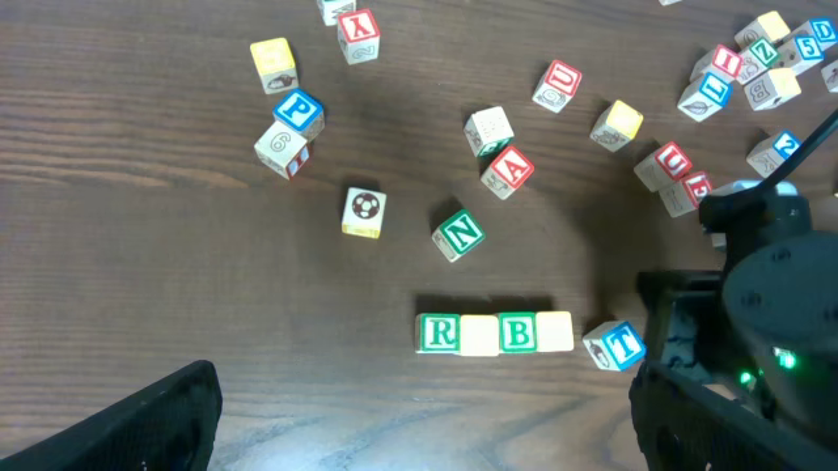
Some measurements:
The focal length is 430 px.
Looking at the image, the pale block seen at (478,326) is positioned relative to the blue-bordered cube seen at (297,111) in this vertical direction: down.
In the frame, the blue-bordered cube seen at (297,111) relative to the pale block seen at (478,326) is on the left.
